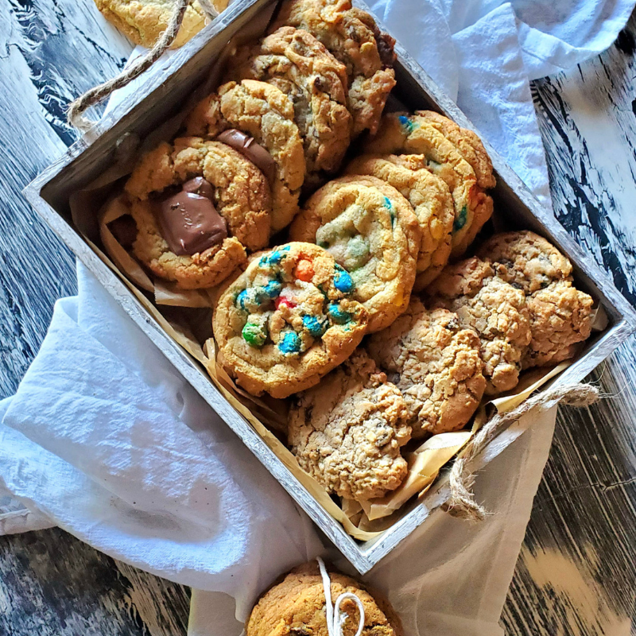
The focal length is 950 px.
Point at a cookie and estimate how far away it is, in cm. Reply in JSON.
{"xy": [366, 240], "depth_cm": 51.0}
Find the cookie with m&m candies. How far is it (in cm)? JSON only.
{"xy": [288, 320], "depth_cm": 49.9}
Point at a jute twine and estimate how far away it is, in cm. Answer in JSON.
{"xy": [491, 430], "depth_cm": 49.9}
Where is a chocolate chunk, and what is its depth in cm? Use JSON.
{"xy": [190, 222], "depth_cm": 50.5}
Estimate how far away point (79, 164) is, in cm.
51.1
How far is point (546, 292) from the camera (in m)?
0.52
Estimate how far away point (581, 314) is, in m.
0.52
